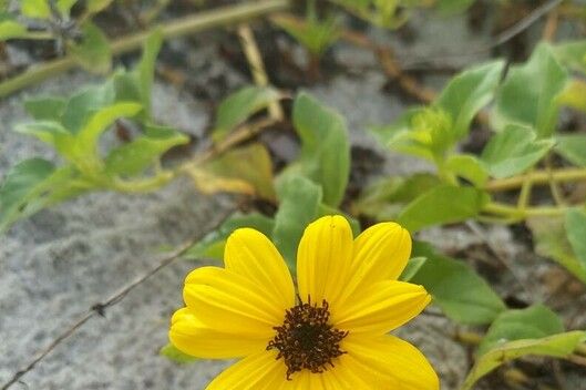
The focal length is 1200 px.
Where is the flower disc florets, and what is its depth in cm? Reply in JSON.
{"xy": [307, 339], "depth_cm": 29.0}
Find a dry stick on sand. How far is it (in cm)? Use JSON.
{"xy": [258, 68], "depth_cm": 42.3}
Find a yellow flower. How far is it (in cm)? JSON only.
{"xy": [309, 341], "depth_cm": 29.0}
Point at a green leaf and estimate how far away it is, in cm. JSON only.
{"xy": [520, 351], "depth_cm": 30.5}
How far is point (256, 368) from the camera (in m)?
0.29
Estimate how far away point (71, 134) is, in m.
0.34
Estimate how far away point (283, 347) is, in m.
0.29
